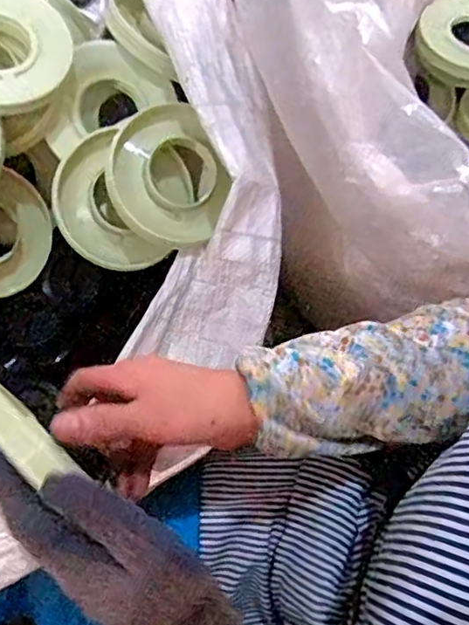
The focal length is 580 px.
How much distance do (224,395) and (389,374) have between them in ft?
0.347

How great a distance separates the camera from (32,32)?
1.743ft

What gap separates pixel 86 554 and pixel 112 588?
0.022m

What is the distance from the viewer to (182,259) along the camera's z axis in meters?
0.549

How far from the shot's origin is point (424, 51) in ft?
2.433

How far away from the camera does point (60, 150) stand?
1.828 ft

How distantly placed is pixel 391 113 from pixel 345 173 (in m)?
0.049

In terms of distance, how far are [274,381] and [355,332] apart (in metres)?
0.081

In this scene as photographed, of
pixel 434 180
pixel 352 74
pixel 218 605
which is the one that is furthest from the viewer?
pixel 352 74

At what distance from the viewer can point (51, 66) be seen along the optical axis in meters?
0.536

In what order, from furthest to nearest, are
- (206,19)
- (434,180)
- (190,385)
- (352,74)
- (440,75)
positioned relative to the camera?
(440,75) > (206,19) > (352,74) > (434,180) > (190,385)

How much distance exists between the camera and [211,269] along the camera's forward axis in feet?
1.637

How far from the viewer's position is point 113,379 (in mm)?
365

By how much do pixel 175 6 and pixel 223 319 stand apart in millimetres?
290

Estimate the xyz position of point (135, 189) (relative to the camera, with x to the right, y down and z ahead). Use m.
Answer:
(-0.092, -0.111, 0.541)

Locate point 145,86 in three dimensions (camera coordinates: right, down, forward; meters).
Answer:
(-0.089, -0.218, 0.581)

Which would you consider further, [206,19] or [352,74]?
[206,19]

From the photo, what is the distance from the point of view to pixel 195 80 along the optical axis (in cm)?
53.1

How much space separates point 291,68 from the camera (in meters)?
0.494

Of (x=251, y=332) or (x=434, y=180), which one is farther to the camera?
(x=251, y=332)

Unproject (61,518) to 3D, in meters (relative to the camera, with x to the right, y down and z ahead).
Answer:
(-0.086, 0.102, 0.278)

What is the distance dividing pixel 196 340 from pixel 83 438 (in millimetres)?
204

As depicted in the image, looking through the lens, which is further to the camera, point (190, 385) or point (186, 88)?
point (186, 88)
